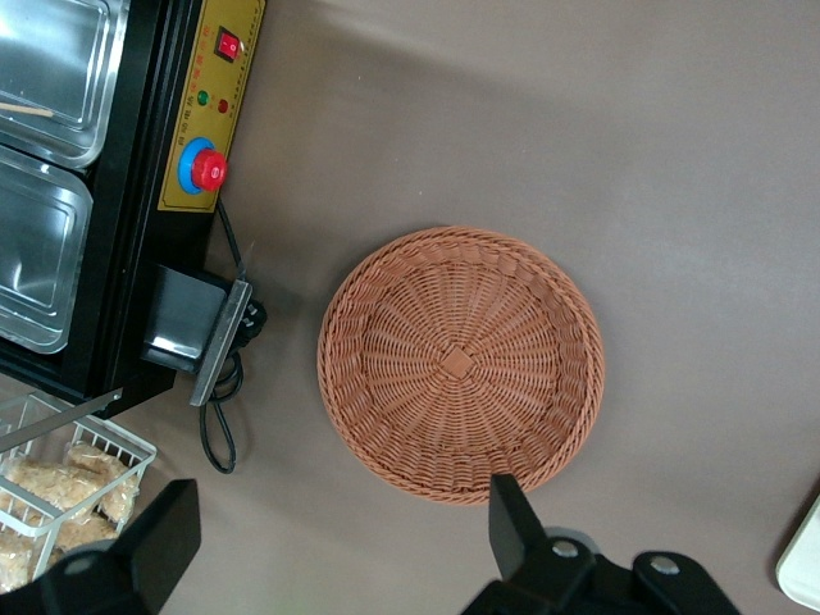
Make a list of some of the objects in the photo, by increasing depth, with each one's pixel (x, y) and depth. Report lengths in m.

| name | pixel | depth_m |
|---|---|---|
| metal tray | [62, 58] | 0.449 |
| metal tray | [45, 210] | 0.490 |
| round wicker basket | [451, 359] | 0.543 |
| white wire basket | [23, 513] | 0.557 |
| plastic bread bag | [63, 487] | 0.604 |
| plastic bread bag | [92, 528] | 0.628 |
| plastic bread bag | [118, 504] | 0.629 |

